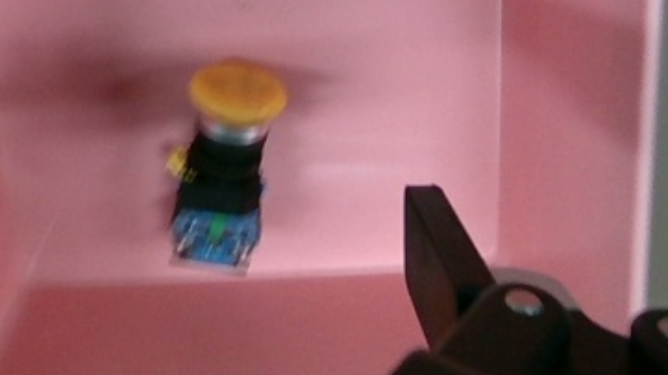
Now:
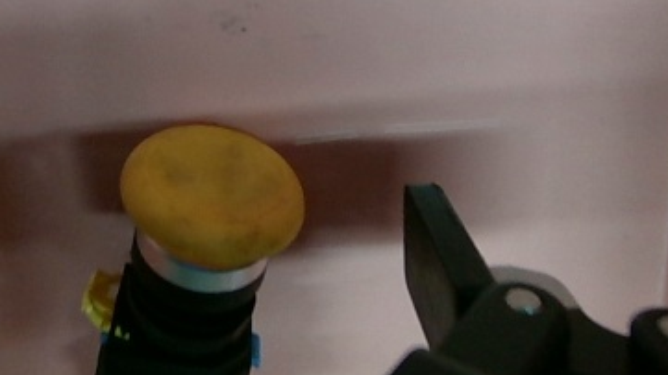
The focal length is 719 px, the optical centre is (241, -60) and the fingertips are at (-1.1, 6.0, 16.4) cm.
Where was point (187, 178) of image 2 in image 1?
[225, 82]
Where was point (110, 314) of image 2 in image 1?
[182, 169]
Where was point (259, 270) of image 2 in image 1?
[264, 133]
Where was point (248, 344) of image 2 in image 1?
[258, 180]
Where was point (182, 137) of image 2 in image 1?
[221, 65]
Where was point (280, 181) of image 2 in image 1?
[273, 84]
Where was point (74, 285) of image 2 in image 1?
[162, 157]
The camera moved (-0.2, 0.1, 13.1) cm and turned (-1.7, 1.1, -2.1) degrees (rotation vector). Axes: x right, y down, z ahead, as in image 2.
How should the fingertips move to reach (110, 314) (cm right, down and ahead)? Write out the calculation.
Same point in image 1: (182, 169)
Lens distortion: small
With the camera's turn undone = (182, 169) rotated by (1.7, -1.1, 2.1) degrees = (161, 144)
Parallax in y = 144 - 314 = -170 px
Pixels from centre = 144 - (-60) = 204 px
Depth = (focal length × move down - pixels from centre × move ahead) / parallax = (719 × 0.1 - 204 × 13.1) / (-170) = (71.9 - 2672.4) / (-170) = -2600.5 / (-170) = 15.3 cm
Right of the camera = (x - centre x) × depth / focal length = (110 - 241) × 15.3 / 719 = -2.8 cm
Down from the camera = (y - centre y) × depth / focal length = (314 - (-60)) × 15.3 / 719 = 8.0 cm
Offset = (right, down, depth) - fingertips = (-2.8, 8.0, 15.3) - (-1.1, 6.0, 16.4) = (-1.7, 2.0, -1.1) cm
Between the fingers? no
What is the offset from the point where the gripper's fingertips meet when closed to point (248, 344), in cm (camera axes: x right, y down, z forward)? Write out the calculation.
Same point in image 1: (258, 180)
Lens distortion: small
With the camera's turn undone = (258, 180) rotated by (1.7, -1.1, 2.1) degrees = (236, 157)
Parallax in y = 157 - 344 = -187 px
Pixels from centre = 157 - (-60) = 217 px
Depth = (focal length × move down - pixels from centre × move ahead) / parallax = (719 × 0.1 - 217 × 13.1) / (-187) = (71.9 - 2842.7) / (-187) = -2770.8 / (-187) = 14.8 cm
Right of the camera = (x - centre x) × depth / focal length = (248 - 241) × 14.8 / 719 = 0.1 cm
Down from the camera = (y - centre y) × depth / focal length = (344 - (-60)) × 14.8 / 719 = 8.3 cm
Offset = (right, down, depth) - fingertips = (0.1, 8.3, 14.8) - (-1.1, 6.0, 16.4) = (1.2, 2.3, -1.6) cm
Between the fingers? no
